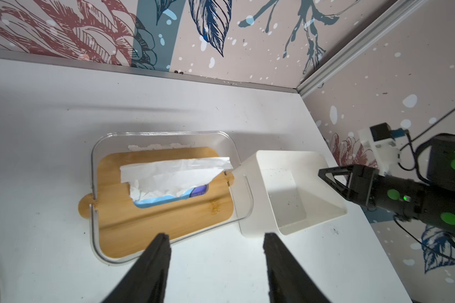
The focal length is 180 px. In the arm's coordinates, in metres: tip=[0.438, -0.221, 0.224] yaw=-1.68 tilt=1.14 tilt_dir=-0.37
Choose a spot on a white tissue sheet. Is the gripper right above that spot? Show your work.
White tissue sheet: pixel (159, 178)
Going straight down, the gripper lands at: (142, 258)
Error right in the image ≈ -0.017 m (measured in the arm's xy plane; from this camera angle, the point appears right of the landing spot)
Error up in the image ≈ 0.065 m
Image right, in the arm's axes = (cos(yaw), sin(yaw)) = (cos(-1.68), sin(-1.68)) = (-0.109, -0.994)
Image up, in the arm's axes = (-sin(yaw), cos(yaw)) = (0.994, -0.109)
Move = error right × image right + error up × image up = -0.017 × (-0.109, -0.994) + 0.065 × (0.994, -0.109) = (0.066, 0.010) m
New position = tip + move = (0.438, -0.221) + (0.066, 0.010) = (0.504, -0.211) m
Length of the move = √(0.066² + 0.010²) = 0.067 m
Lined up (within 0.02 m)? 0.067 ≥ 0.02, so no
